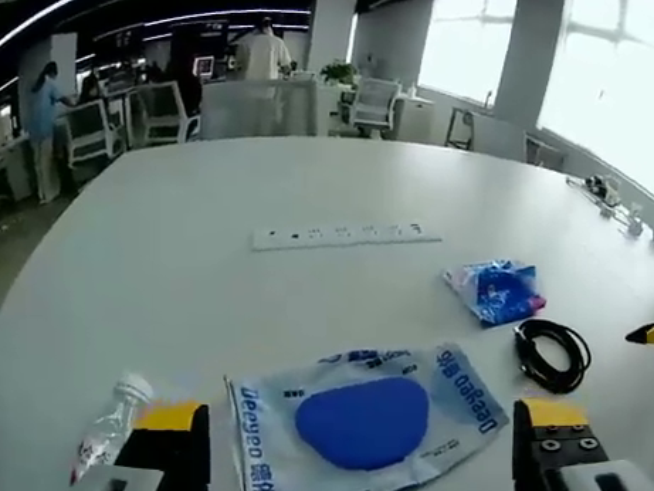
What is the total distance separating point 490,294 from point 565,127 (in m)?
2.586

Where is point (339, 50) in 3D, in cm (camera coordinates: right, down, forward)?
(12.5, -370.7, 481.3)

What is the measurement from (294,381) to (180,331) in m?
0.132

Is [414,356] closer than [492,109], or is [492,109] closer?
[414,356]

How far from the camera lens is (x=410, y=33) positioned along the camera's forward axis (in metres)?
3.854

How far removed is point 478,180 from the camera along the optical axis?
0.764m

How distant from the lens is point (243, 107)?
98.9cm

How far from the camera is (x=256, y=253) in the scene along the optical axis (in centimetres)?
39.1

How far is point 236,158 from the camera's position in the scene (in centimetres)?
71.0

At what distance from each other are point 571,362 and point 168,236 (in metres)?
0.581

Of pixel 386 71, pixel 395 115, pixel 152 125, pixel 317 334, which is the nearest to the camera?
pixel 317 334

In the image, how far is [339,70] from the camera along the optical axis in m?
3.181

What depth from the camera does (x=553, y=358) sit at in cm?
26.2

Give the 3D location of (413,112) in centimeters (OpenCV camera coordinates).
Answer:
(93.3, -152.8, 307.2)

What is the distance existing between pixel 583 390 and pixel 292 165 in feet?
2.274

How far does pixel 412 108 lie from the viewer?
3038mm

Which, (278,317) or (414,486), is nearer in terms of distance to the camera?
(414,486)

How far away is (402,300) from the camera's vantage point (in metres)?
0.336

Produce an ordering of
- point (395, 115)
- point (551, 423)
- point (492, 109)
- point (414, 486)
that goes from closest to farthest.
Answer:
point (551, 423), point (414, 486), point (492, 109), point (395, 115)

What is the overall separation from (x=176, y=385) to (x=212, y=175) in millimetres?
494

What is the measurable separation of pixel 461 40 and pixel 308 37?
299.9 cm

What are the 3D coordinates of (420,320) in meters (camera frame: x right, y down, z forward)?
(0.102, 0.081, 0.311)

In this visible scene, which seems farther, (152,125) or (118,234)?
(152,125)
